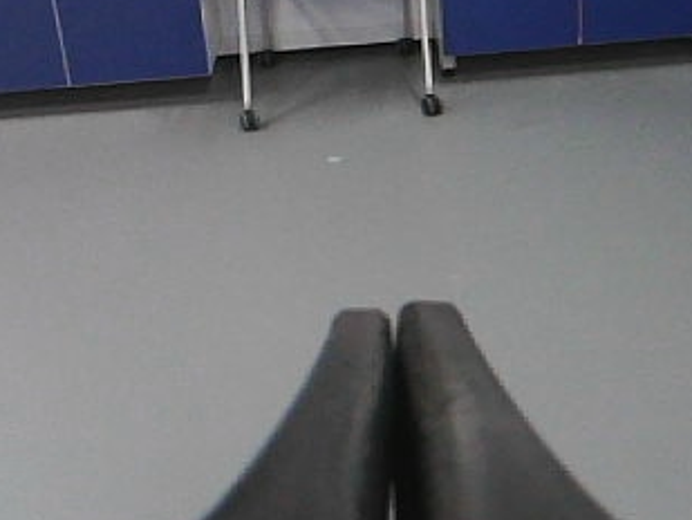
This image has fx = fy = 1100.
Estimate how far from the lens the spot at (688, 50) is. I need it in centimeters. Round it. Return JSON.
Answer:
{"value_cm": 310}
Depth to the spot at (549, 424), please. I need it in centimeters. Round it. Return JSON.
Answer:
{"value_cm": 171}
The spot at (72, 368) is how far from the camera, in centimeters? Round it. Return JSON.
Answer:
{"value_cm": 197}
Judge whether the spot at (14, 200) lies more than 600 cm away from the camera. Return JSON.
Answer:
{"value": false}
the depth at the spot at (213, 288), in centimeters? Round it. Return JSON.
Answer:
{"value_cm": 216}
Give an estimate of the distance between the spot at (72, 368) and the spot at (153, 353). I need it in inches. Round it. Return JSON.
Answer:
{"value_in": 5}
